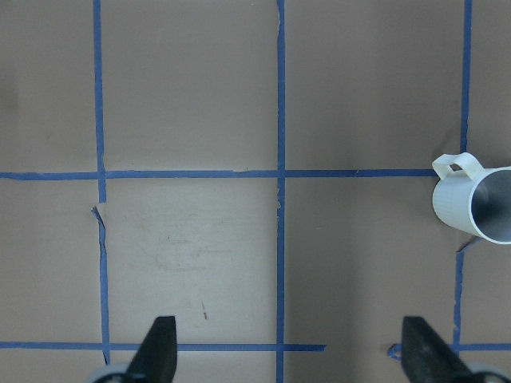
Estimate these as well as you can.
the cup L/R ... right
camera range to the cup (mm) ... 398
